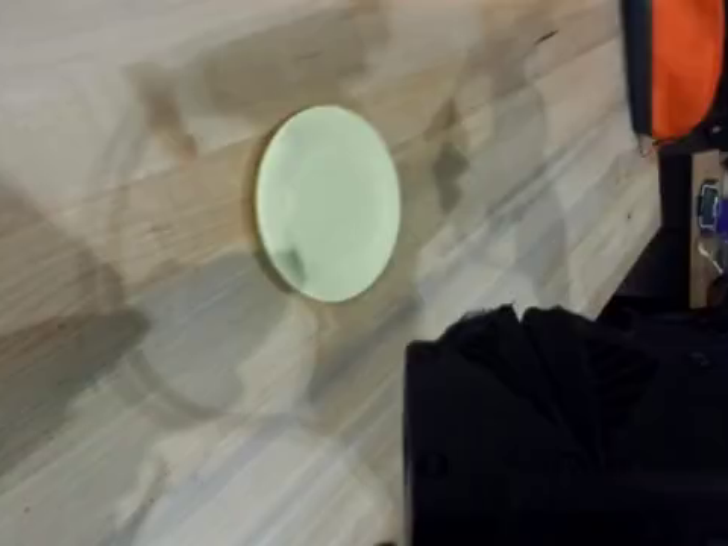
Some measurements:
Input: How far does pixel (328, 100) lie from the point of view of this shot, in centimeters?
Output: That's 32.9 centimeters.
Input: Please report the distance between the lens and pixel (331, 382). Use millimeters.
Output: 347 millimeters, roughly.
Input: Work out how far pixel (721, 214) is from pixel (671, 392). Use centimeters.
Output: Around 214.4 centimeters, point to point.
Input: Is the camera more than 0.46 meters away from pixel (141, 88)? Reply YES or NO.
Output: NO
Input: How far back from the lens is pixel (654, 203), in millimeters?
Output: It's about 836 millimeters away.
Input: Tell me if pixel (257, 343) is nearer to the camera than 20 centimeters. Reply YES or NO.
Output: NO
